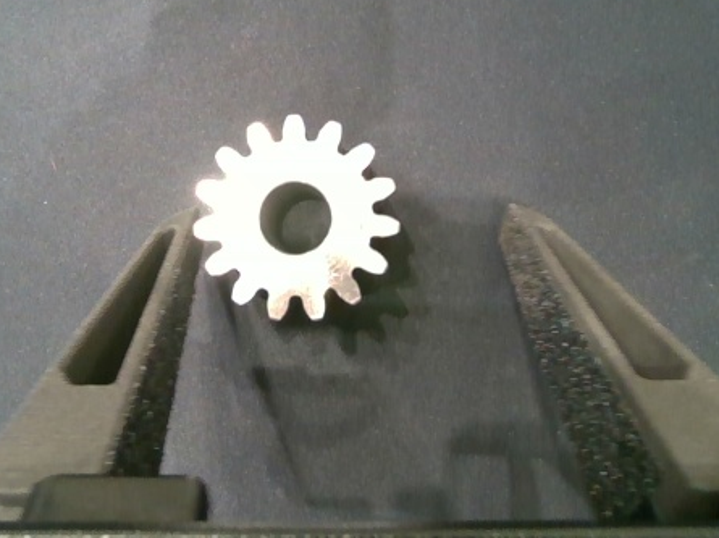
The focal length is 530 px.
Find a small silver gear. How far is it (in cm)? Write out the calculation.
Position in the image: (290, 160)
Endpoints: (297, 115), (297, 296)
Span in the image = 296 - 115 = 181 px
Actual span ≈ 3.5 cm
Distance = focal length · actual span / span in the image = 530 · 3.5 / 181 = 10.2 cm
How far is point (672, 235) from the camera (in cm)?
12.4
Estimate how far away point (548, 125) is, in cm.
12.6
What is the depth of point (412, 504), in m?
0.128
